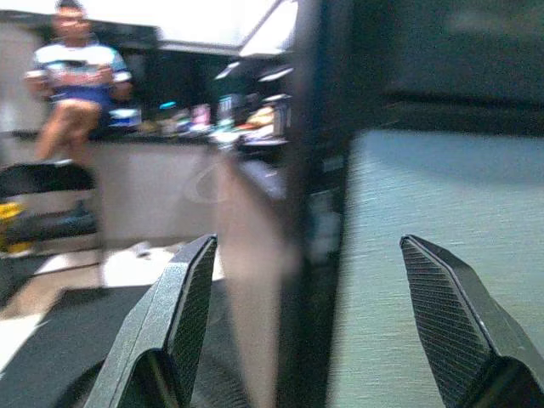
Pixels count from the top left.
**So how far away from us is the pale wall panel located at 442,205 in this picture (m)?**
Approximately 0.328 m

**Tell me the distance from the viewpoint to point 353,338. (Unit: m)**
Approximately 0.345 m

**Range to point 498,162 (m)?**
Approximately 0.330 m

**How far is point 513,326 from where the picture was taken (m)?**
Approximately 0.070 m

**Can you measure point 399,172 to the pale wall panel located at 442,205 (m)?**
Approximately 0.062 m

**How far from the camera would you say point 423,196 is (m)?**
Approximately 0.319 m

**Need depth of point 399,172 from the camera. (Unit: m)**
Approximately 0.304 m

